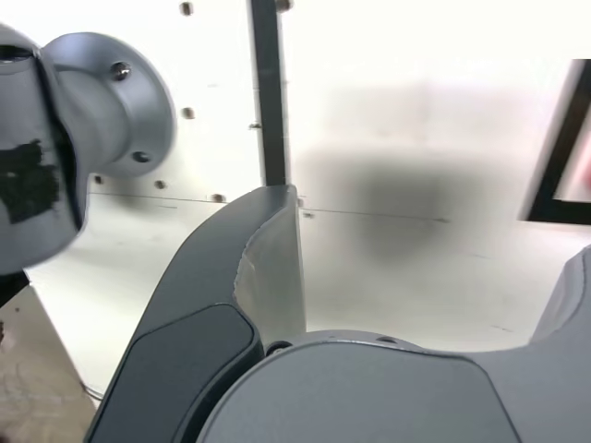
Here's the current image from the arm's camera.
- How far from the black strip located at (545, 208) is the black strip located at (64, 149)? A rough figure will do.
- 310 mm
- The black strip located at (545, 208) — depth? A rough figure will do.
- 249 mm
